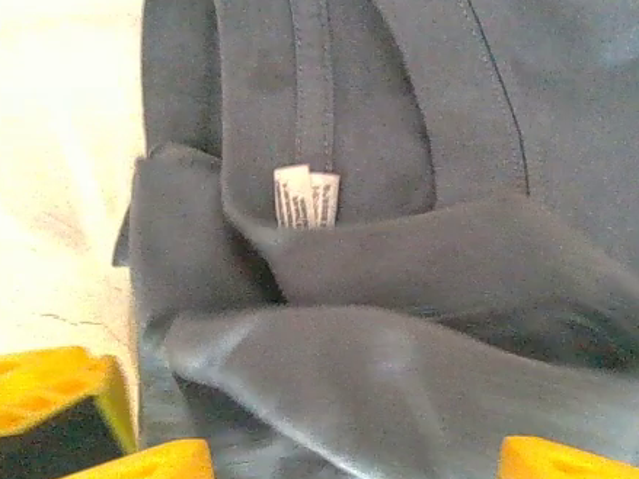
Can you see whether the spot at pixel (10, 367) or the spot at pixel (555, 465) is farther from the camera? the spot at pixel (10, 367)
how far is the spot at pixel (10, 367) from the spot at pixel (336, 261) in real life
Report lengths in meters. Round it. 0.12 m
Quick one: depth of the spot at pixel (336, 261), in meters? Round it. 0.17 m
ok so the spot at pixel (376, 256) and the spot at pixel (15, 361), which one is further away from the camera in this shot the spot at pixel (15, 361)
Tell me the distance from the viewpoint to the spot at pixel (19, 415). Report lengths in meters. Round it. 0.17 m
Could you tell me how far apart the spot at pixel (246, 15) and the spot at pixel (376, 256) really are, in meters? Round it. 0.08 m
